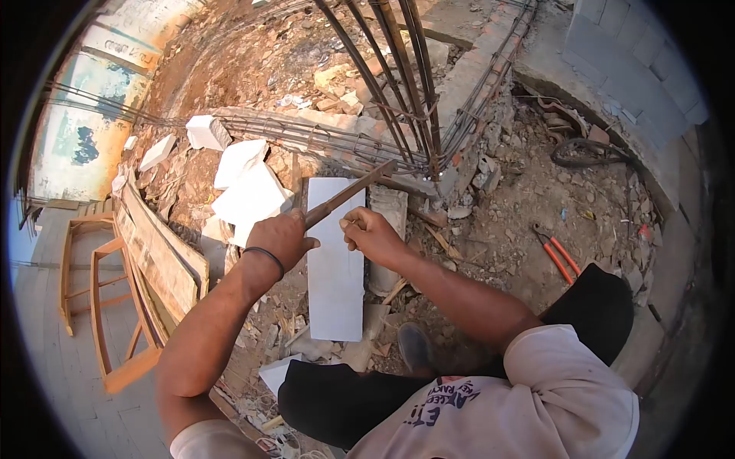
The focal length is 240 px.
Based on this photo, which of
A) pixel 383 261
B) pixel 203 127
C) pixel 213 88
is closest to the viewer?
pixel 383 261

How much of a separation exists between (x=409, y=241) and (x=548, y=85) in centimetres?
84.2

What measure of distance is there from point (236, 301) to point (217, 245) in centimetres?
86.9

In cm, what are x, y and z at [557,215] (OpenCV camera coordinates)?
(56.6, -6.3, 54.5)

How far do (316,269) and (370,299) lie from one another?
293mm

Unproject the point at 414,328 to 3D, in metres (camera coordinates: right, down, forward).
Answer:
(0.134, 0.282, 0.675)

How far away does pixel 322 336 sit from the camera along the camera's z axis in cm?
83.2

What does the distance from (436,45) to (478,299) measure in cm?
91.8

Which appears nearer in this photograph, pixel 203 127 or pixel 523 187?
pixel 523 187

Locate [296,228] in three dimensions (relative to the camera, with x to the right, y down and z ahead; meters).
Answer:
(-0.111, -0.012, 0.340)

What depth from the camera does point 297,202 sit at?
0.896 metres

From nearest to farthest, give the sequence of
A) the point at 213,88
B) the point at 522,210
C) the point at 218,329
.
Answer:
the point at 218,329, the point at 522,210, the point at 213,88

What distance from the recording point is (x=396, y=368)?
0.708 m

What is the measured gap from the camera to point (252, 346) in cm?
100.1

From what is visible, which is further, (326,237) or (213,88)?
(213,88)

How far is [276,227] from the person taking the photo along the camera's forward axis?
32.8 centimetres

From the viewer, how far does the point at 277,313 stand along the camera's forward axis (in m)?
0.965

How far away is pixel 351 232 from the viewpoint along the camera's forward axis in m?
0.398

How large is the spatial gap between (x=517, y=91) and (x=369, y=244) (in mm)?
919

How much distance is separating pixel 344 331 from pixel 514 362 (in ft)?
2.205

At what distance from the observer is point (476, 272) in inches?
25.98

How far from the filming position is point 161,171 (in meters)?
1.271
